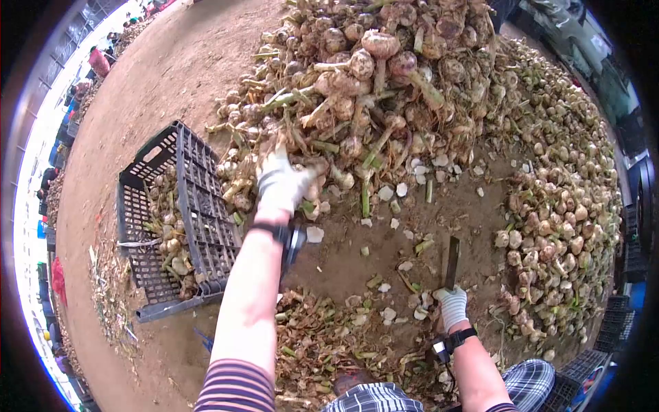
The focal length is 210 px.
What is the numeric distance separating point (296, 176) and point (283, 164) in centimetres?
3.2

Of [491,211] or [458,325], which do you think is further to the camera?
[491,211]

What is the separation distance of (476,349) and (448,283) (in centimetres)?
19.4

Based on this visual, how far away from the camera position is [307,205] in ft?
1.594

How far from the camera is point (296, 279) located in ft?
1.661

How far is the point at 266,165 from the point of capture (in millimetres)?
375

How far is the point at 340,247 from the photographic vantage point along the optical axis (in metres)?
0.516

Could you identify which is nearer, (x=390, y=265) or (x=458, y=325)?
(x=458, y=325)

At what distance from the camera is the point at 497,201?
49.0cm

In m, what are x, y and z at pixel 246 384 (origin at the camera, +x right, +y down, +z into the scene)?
(-0.088, 0.178, 0.150)

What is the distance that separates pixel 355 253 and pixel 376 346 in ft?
0.840

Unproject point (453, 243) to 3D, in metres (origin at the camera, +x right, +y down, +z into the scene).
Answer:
(0.287, 0.074, 0.437)

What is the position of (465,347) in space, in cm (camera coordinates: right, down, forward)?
(26.5, 26.8, 29.1)

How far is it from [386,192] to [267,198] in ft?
0.969

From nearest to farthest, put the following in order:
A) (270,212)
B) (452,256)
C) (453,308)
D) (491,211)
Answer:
(270,212) < (453,308) < (452,256) < (491,211)

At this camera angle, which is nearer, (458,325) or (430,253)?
(458,325)

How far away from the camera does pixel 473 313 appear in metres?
0.441

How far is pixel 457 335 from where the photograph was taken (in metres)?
0.331

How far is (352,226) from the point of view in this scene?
1.699 ft

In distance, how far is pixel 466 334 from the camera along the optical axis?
319 millimetres

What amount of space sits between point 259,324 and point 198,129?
0.729m

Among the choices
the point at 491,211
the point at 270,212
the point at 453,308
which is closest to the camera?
the point at 270,212

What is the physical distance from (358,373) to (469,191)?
575 millimetres
